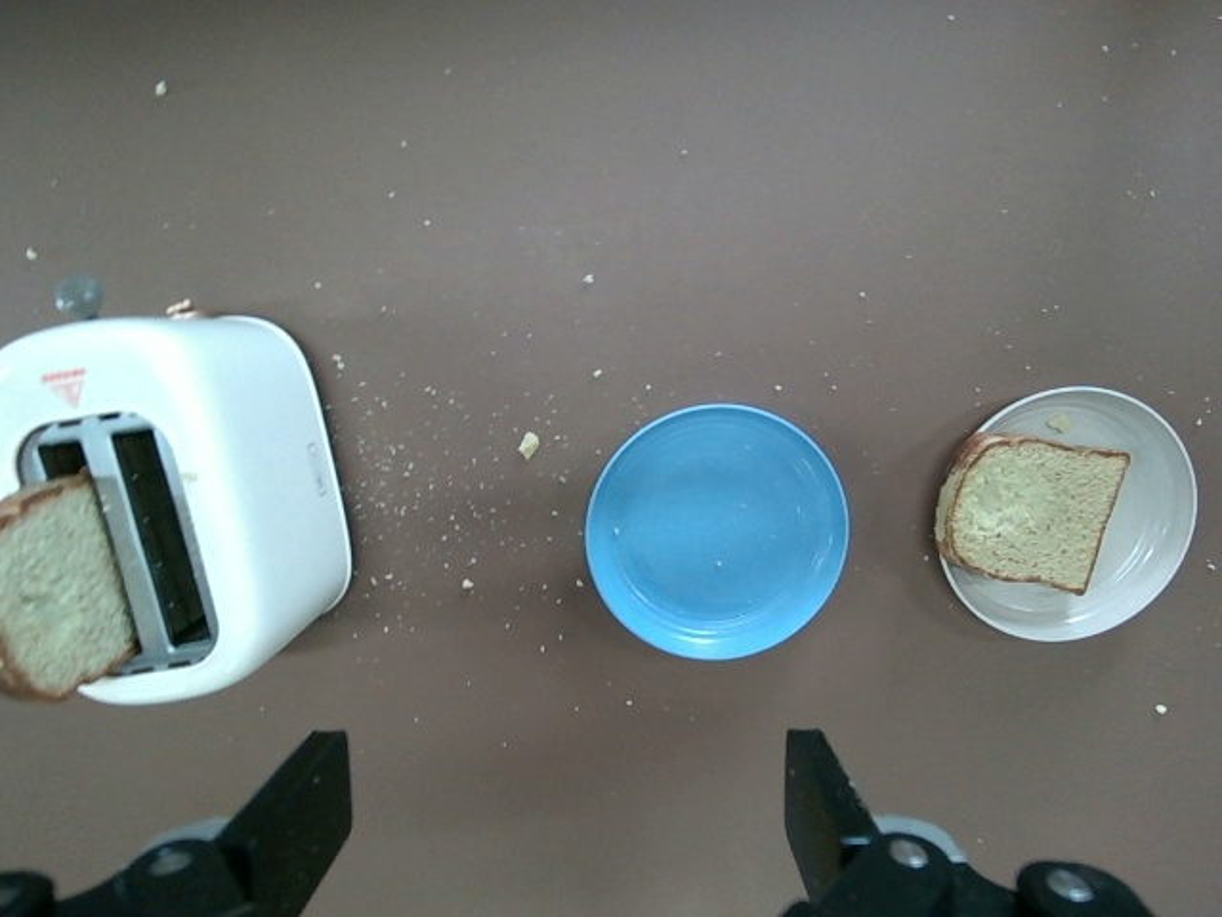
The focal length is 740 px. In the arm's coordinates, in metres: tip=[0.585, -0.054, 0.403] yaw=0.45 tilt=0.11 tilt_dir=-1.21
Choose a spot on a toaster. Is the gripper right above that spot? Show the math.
Toaster: at (193, 419)
Where the gripper would land: (609, 443)
Error right in the image ≈ -0.223 m
Error up in the image ≈ 0.043 m
Image right, in the arm's axes = (cos(yaw), sin(yaw)) = (cos(0.45), sin(0.45)) = (0.900, 0.435)
Image up, in the arm's axes = (-sin(yaw), cos(yaw)) = (-0.435, 0.900)
Move = error right * image right + error up * image up = -0.223 * (0.900, 0.435) + 0.043 * (-0.435, 0.900) = (-0.219, -0.058) m
Target = tip + move = (0.585, -0.054) + (-0.219, -0.058) = (0.366, -0.112) m
Distance to move = sqrt((-0.219)^2 + (-0.058)^2) = 0.227 m
Lined up (within 0.02 m)? 0.227 >= 0.02, so no
